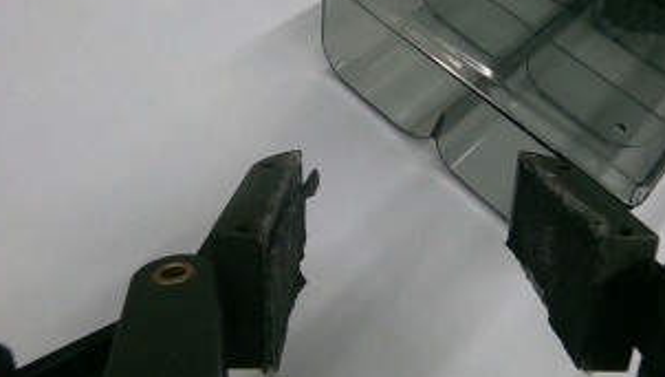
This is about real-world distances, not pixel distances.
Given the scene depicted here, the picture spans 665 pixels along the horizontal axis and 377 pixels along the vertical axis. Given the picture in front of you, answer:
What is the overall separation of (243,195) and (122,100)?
12.3 centimetres

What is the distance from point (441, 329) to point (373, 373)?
0.026m

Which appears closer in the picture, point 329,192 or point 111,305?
point 111,305

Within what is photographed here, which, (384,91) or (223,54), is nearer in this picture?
(384,91)

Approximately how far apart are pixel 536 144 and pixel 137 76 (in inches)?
5.95

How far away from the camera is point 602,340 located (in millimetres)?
71

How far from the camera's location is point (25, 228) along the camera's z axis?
6.37 inches

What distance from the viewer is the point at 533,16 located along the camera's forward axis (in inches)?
8.73

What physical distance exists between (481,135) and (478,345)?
2.63 inches

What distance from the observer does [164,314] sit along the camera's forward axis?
0.214 feet

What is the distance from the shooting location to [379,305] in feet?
0.510

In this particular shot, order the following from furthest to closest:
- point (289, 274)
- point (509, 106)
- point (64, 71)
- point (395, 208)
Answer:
1. point (64, 71)
2. point (395, 208)
3. point (509, 106)
4. point (289, 274)

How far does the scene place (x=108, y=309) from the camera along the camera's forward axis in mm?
152

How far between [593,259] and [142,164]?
0.494ft

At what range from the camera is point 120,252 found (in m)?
0.160

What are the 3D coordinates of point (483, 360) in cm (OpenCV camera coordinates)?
(4.7, 5.3, 14.9)

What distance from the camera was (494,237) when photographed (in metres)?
0.168

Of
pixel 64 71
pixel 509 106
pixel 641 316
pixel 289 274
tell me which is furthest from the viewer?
pixel 64 71

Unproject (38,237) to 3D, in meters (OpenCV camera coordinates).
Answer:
(-0.094, 0.015, 0.161)

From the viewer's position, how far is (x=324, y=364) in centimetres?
14.7

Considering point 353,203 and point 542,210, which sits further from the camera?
point 353,203

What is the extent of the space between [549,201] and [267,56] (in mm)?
148

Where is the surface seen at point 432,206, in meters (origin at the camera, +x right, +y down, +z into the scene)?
(0.037, 0.006, 0.173)
